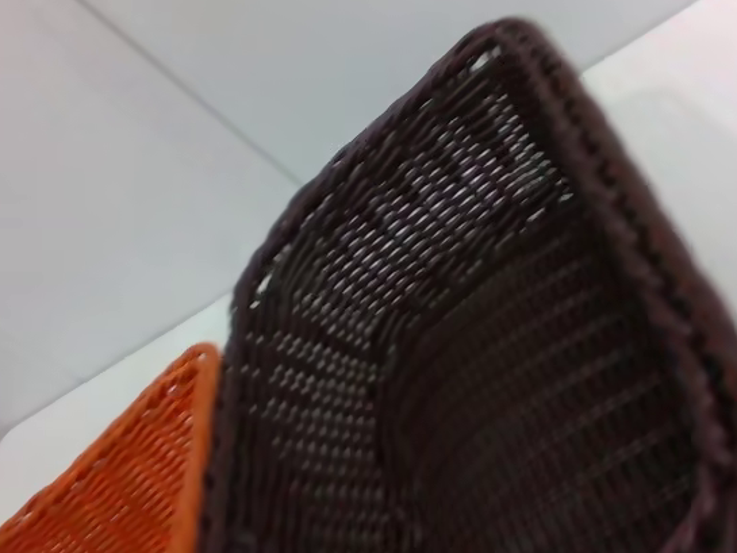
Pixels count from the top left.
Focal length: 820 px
### Next: the spot at pixel (672, 267) or the spot at pixel (48, 292), which is closer to the camera? Use a full sentence.
Of the spot at pixel (672, 267) and the spot at pixel (48, 292), the camera is closer to the spot at pixel (672, 267).

### depth of the spot at pixel (467, 281)
Use a full sentence.
The picture puts the spot at pixel (467, 281) at a depth of 42.0 centimetres.

### Assess if the spot at pixel (391, 398) is at a larger distance from the camera than the orange basket. If something is missing from the image, reply "absent".
Nope

### Find the brown basket. Give the pixel, then the depth in cm. If something is missing from the image, reply "absent".
(494, 375), 37.2 centimetres

